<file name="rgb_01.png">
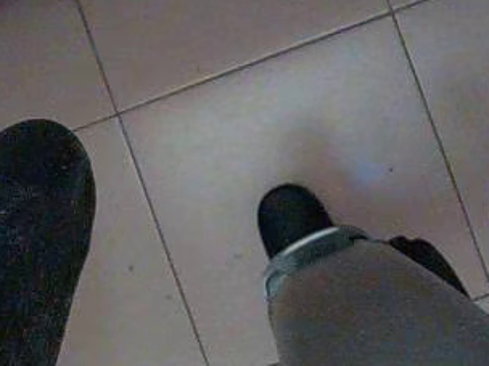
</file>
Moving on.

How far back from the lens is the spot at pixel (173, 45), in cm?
64.4
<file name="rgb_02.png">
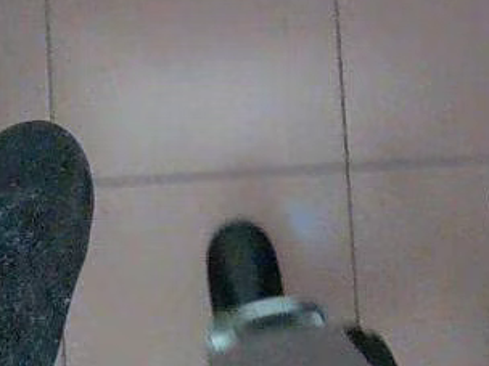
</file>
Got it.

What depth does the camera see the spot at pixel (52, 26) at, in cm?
65.8
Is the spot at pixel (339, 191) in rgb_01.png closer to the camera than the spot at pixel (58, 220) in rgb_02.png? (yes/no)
No.
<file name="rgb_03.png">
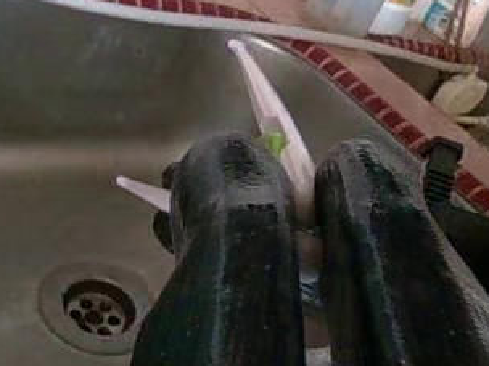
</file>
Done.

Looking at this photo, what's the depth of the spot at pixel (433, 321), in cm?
6.3
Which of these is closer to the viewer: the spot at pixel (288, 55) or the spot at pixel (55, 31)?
spot at pixel (55, 31)
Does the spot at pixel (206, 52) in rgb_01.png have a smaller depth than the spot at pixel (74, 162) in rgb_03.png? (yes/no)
No.
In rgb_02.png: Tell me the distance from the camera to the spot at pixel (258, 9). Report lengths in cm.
65.2
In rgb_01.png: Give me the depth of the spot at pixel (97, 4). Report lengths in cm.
64.4
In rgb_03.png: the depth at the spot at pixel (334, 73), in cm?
54.9
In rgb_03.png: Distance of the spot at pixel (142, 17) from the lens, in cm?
48.3
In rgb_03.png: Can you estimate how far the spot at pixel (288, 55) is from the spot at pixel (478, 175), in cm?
19.0
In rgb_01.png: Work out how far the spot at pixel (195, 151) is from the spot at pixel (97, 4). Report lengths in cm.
17.8
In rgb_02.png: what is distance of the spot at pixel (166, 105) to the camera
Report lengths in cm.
65.8
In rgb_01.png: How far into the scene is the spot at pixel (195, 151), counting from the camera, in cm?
65.6
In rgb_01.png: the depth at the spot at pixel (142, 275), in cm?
67.7
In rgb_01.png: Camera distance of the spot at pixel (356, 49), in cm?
62.6
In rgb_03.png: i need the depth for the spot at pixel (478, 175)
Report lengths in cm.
47.7
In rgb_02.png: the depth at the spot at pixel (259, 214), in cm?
66.0
